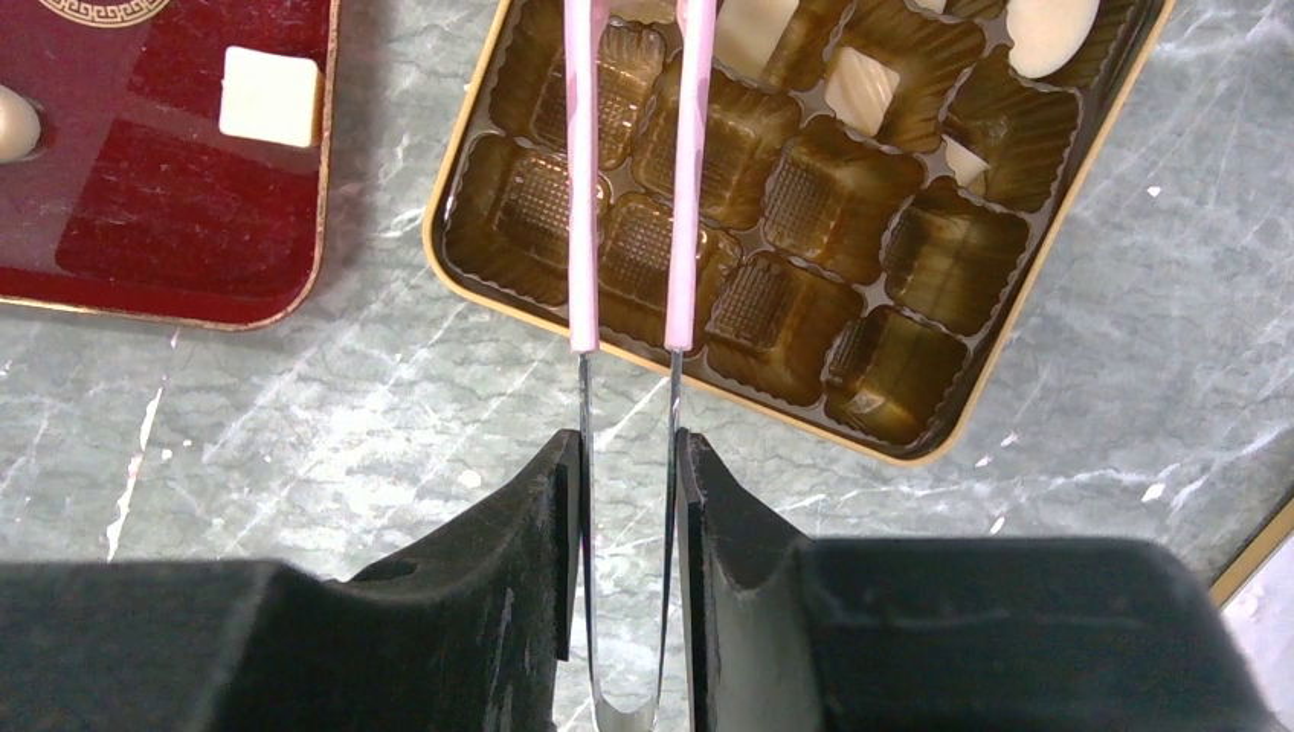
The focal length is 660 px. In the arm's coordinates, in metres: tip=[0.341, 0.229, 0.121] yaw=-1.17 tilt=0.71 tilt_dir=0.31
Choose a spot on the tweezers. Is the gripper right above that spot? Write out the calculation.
Tweezers: at (698, 49)
Spot straight below the gripper: (623, 365)
Offset right in the picture ≈ 0.015 m
Offset up in the picture ≈ 0.086 m
Picture right, in the arm's axes = (cos(yaw), sin(yaw)) = (cos(-1.17), sin(-1.17)) = (0.390, -0.921)
Picture up, in the arm's axes = (-sin(yaw), cos(yaw)) = (0.921, 0.390)
Move = offset right * picture right + offset up * picture up = 0.015 * (0.390, -0.921) + 0.086 * (0.921, 0.390) = (0.085, 0.020) m
New position = tip + move = (0.341, 0.229) + (0.085, 0.020) = (0.426, 0.249) m
Distance to move = sqrt(0.085^2 + 0.020^2) = 0.087 m
Lined up (within 0.02 m)? 0.087 >= 0.02, so no
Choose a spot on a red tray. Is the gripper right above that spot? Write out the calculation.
Red tray: at (164, 214)
Spot straight below the gripper: (623, 365)
Offset right in the picture ≈ -0.160 m
Offset up in the picture ≈ 0.058 m
Picture right, in the arm's axes = (cos(yaw), sin(yaw)) = (cos(-1.17), sin(-1.17)) = (0.390, -0.921)
Picture up, in the arm's axes = (-sin(yaw), cos(yaw)) = (0.921, 0.390)
Move = offset right * picture right + offset up * picture up = -0.160 * (0.390, -0.921) + 0.058 * (0.921, 0.390) = (-0.009, 0.170) m
New position = tip + move = (0.341, 0.229) + (-0.009, 0.170) = (0.332, 0.399) m
Distance to move = sqrt((-0.009)^2 + 0.170^2) = 0.170 m
Lined up (within 0.02 m)? 0.170 >= 0.02, so no
